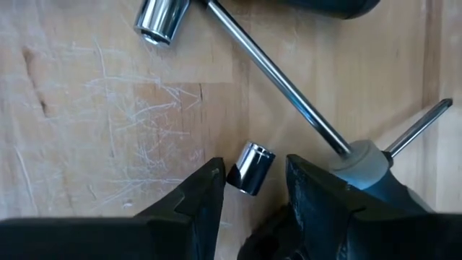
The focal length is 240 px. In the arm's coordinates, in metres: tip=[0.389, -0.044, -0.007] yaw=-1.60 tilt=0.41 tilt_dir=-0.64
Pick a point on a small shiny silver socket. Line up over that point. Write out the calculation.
Small shiny silver socket: at (251, 167)
Spot straight below the gripper: (251, 169)
Offset right in the image ~ -0.001 m
Offset up in the image ~ 0.002 m
Image right, in the arm's axes = (cos(yaw), sin(yaw)) = (cos(-1.60), sin(-1.60)) = (-0.029, -1.000)
Image up, in the arm's axes = (-sin(yaw), cos(yaw)) = (1.000, -0.029)
Move = offset right * image right + offset up * image up = -0.001 * (-0.029, -1.000) + 0.002 * (1.000, -0.029) = (0.002, 0.001) m
Goal = tip + move = (0.389, -0.044) + (0.002, 0.001) = (0.391, -0.043) m
Length of the move = sqrt(0.002**2 + 0.001**2) = 0.002 m
Lined up already (within 0.02 m)? 0.002 < 0.02, so yes
